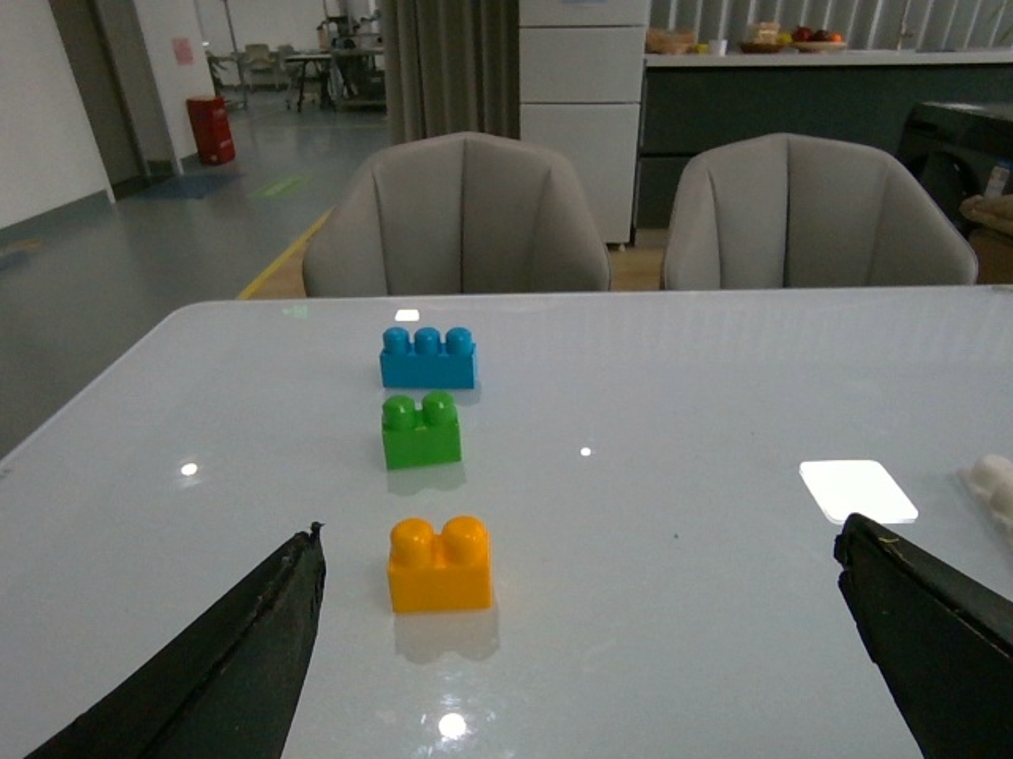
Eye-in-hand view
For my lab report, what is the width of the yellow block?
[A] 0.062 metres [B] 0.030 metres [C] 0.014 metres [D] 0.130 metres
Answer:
A
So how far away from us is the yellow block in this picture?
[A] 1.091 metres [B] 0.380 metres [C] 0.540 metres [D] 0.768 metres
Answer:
B
